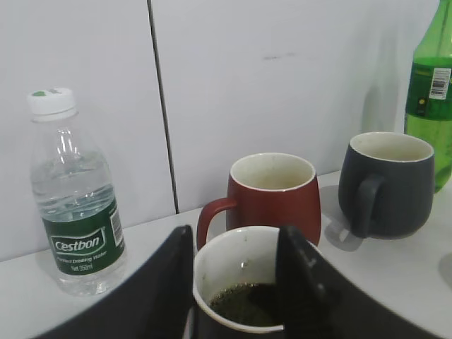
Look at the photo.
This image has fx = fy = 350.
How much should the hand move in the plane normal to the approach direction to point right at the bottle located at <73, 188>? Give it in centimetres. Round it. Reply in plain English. The gripper should go 12 cm to the left and 4 cm down.
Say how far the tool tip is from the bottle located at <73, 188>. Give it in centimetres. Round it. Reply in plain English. About 20 cm from the bottle located at <73, 188>.
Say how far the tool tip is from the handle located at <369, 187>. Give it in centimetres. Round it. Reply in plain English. About 23 cm from the handle located at <369, 187>.
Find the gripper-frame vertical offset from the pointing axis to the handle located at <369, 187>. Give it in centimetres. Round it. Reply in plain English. The gripper's vertical error to the handle located at <369, 187>, expressed in its own frame, is 6 cm down.
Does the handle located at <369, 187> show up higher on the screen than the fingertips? Yes.
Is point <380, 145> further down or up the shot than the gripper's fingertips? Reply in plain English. In the shot, point <380, 145> appears further up.
